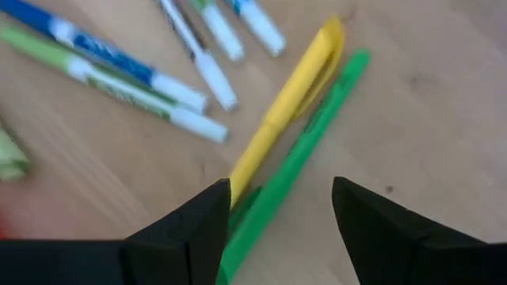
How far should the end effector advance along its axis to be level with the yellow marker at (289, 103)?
Moving straight along its axis, the tool tip reaches the level of the yellow marker at (289, 103) after 28 mm.
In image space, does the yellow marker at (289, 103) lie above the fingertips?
Yes.
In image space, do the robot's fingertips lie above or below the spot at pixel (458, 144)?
In the photo, the robot's fingertips are below the spot at pixel (458, 144).
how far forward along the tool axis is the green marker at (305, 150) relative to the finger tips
For the fingertips to be even with the green marker at (305, 150), the arm must advance 17 mm.
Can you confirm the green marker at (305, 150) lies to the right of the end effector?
Yes.
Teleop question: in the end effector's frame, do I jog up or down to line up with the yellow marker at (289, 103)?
To aim directly at the yellow marker at (289, 103), the end effector must shift, in its own frame, up.
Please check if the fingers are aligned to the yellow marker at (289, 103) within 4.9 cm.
Yes.
